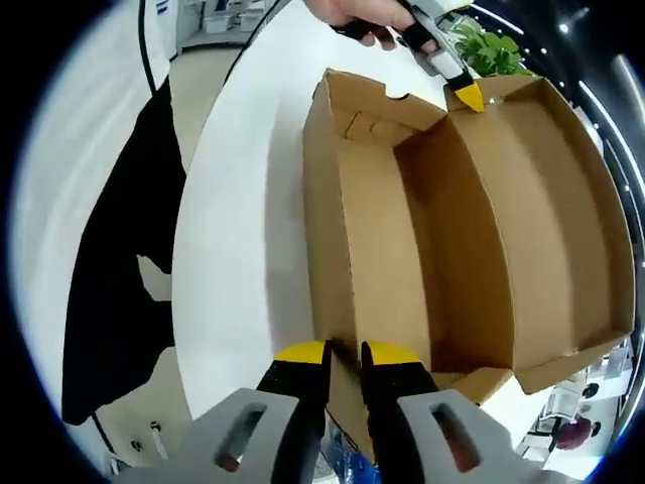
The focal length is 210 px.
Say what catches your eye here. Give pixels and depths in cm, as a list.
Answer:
- box (384,233): 21.7 cm

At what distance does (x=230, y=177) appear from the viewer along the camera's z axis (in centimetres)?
17.6

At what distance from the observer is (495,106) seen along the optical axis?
15.6 centimetres

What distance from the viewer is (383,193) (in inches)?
9.09

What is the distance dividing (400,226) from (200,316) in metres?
0.214

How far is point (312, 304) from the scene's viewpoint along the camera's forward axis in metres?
0.166

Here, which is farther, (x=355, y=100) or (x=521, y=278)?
(x=355, y=100)

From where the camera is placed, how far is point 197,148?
0.169 m

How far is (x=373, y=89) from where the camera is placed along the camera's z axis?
0.524ft

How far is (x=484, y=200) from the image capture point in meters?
0.166

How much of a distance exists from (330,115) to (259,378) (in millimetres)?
206

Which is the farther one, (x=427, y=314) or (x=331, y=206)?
(x=427, y=314)

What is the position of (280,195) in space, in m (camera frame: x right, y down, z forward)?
(-0.055, -0.048, 0.191)

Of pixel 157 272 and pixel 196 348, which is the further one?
pixel 157 272

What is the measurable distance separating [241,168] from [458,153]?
22.6 centimetres

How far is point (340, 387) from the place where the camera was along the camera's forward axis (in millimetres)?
106

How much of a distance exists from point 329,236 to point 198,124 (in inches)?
54.46

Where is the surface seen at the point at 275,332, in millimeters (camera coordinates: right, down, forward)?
(-52, 69, 157)
